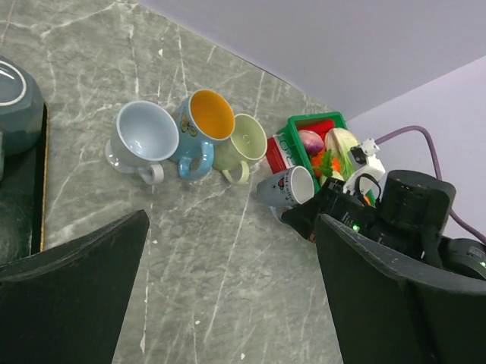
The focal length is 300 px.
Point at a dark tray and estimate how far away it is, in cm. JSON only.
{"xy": [23, 185], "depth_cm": 36.2}
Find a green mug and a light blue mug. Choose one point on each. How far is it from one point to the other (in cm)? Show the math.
Green mug: at (228, 153), depth ≈ 50.8 cm
Light blue mug: at (205, 117), depth ≈ 48.3 cm
Gap in the image plane ≈ 6.8 cm
Depth gap = 50.8 - 48.3 = 2.5 cm
Distance = √(gap in the image plane² + depth gap²) = √(6.8² + 2.5²) = 7.2 cm
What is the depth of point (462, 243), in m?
0.338
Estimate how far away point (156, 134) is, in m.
0.426
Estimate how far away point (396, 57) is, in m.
0.713
